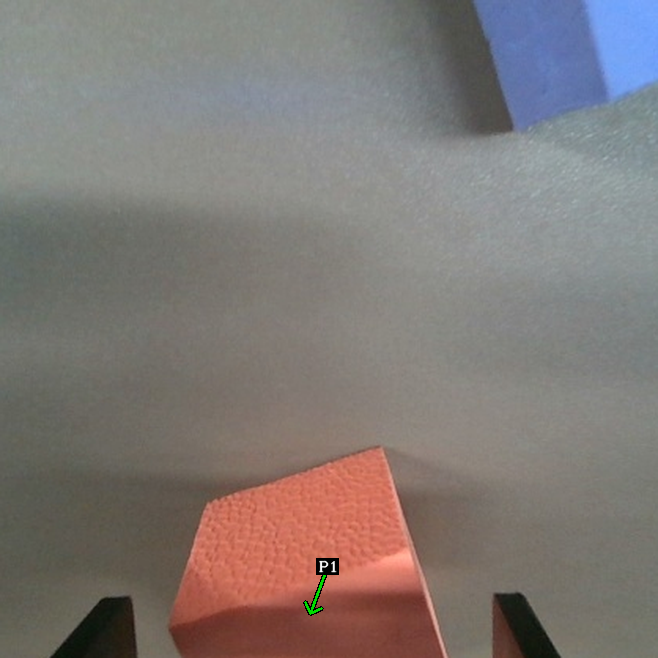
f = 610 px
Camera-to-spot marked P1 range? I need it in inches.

5.4

